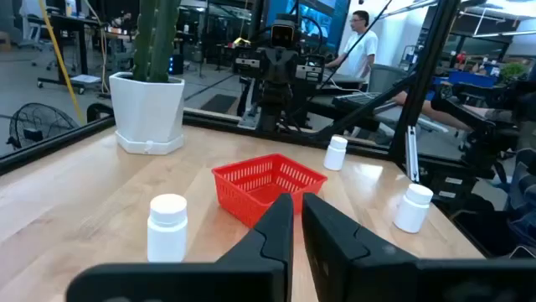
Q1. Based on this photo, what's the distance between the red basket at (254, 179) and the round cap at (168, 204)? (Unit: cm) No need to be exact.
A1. ~20 centimetres

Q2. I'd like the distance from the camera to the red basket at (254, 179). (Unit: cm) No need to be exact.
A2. ~47 centimetres

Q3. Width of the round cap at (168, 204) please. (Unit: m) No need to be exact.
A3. ~0.03 metres

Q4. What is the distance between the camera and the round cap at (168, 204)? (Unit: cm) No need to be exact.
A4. ~28 centimetres

